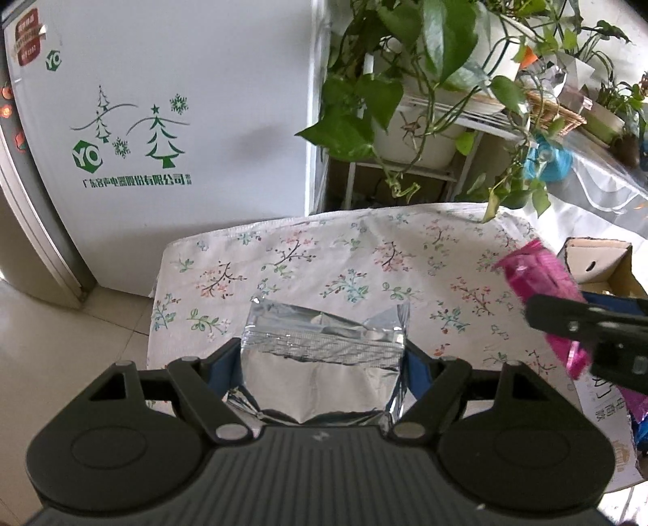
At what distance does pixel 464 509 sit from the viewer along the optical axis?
35 mm

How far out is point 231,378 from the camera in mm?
118

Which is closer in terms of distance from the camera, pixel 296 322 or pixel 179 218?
pixel 296 322

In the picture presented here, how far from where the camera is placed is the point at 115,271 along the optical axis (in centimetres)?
54.2

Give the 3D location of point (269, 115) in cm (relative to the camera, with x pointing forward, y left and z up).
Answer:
(28.8, 5.5, 16.7)

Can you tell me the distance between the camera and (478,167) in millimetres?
515

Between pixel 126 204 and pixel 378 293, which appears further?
pixel 126 204

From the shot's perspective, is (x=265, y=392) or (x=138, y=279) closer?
(x=265, y=392)

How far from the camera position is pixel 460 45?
18.1 cm

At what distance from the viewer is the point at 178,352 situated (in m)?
0.250

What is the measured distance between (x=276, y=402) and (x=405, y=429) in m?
0.069

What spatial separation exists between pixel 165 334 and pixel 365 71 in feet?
1.264

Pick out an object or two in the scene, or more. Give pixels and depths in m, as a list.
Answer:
- silver foil packet (320, 360): 0.124 m
- table (324, 259): 0.346 m
- potted plant (413, 133): 0.310 m
- white fridge (162, 121): 0.294 m

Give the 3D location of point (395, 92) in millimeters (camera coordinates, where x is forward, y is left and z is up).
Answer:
(271, -78, 189)

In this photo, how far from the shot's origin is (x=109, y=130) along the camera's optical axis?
29.8 centimetres

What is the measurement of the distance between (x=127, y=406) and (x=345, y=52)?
0.442 meters

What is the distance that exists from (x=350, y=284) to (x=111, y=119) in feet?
1.223

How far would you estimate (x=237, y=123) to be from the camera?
0.972ft
